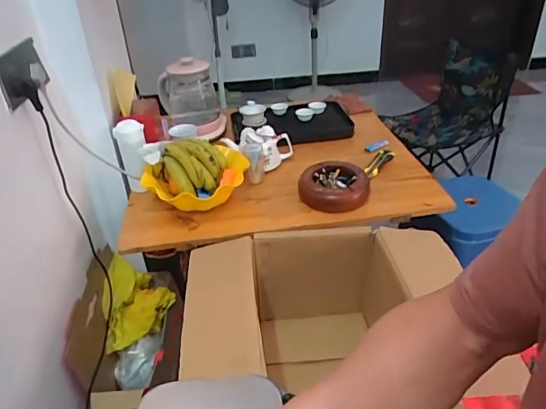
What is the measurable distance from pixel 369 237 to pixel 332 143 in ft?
1.711

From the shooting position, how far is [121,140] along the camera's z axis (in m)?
1.050

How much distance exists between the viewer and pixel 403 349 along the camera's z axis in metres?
0.395

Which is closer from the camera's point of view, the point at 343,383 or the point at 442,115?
the point at 343,383

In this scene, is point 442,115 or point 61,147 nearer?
point 61,147

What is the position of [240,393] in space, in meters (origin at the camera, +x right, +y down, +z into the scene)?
(-0.036, 0.212, 0.496)

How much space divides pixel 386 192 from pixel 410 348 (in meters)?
0.723

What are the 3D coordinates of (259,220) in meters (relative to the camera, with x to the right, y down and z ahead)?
(-0.030, 0.036, 1.005)

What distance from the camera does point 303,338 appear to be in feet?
3.281

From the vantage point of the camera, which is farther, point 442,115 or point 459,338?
point 442,115

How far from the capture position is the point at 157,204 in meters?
1.052

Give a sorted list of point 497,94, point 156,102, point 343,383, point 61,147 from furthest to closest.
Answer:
1. point 497,94
2. point 156,102
3. point 61,147
4. point 343,383

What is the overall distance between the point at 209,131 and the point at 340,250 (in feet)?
1.839

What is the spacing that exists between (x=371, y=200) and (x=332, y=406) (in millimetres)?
731

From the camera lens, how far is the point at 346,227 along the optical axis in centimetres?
95.7

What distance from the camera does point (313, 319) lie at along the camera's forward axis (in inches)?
40.84

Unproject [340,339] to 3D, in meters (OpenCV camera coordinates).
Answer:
(0.153, 0.306, 1.001)

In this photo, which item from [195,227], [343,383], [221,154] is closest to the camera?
[343,383]

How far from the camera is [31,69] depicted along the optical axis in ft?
2.650

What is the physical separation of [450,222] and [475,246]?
0.088 metres

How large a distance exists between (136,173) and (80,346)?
43.2 cm

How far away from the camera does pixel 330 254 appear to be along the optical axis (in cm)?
94.9

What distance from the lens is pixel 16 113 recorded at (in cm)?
79.3
